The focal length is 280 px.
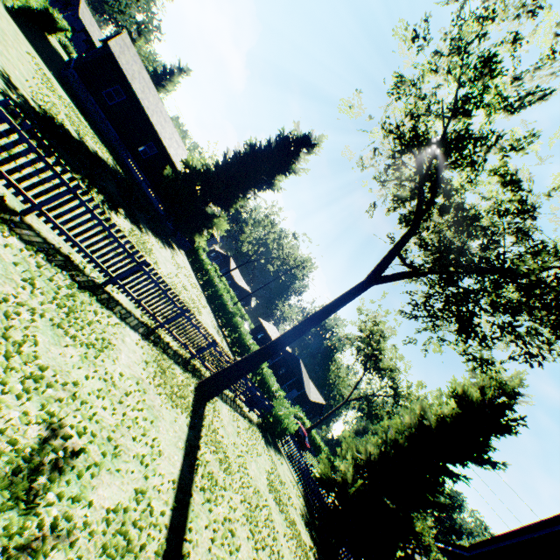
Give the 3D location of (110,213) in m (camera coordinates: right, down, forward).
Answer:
(-7.96, -3.15, 13.16)

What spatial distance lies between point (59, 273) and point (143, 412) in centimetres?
363

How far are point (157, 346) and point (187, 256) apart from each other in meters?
29.5

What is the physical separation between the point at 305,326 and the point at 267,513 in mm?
6829

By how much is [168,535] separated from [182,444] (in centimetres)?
245

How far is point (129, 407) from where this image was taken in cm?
586

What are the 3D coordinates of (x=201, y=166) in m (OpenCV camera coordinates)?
(-8.45, -12.22, 30.20)

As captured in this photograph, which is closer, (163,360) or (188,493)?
(188,493)

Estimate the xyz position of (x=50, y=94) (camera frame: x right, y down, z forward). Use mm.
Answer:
(-12446, -10028, 15172)

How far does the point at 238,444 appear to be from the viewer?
11.5m

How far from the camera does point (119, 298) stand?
336 inches

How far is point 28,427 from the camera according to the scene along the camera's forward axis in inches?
141

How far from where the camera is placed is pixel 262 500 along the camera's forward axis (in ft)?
34.2

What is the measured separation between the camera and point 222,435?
33.3 feet

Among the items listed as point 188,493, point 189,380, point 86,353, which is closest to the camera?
point 86,353

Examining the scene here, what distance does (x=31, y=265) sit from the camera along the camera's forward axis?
548 cm

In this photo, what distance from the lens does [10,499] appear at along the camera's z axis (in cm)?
291

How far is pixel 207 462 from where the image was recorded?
7809mm

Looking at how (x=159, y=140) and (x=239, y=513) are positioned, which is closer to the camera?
(x=239, y=513)

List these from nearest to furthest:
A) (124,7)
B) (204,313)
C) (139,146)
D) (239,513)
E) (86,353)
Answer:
(86,353)
(239,513)
(204,313)
(139,146)
(124,7)

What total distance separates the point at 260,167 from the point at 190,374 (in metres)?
24.8

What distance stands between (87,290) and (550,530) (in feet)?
31.3

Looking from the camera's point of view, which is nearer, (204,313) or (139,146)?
(204,313)
